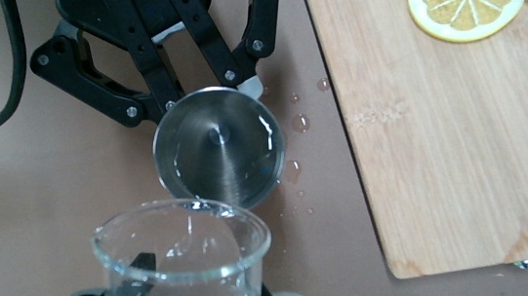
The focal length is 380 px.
Which is the closer of the two, the jigger or the wooden cutting board? Answer in a sentence.
Out of the jigger and the wooden cutting board, closest to the camera is the jigger.

The jigger width? Measure in centimetres. Answer in a sentence.
From the image, the width of the jigger is estimated at 4.7 centimeters.

I need the actual distance from the jigger near <219, 146> to the wooden cutting board near <433, 109>, not the on-screen one. Measure in centimetres. Answer in a sentence.
The 3D distance between the jigger near <219, 146> and the wooden cutting board near <433, 109> comes to 13.6 centimeters.

I want to know how far the cup near <180, 258> is from the camera. Measure in centimetres. Answer in a sentence.
Measured from the camera, the cup near <180, 258> is 15.4 centimeters away.

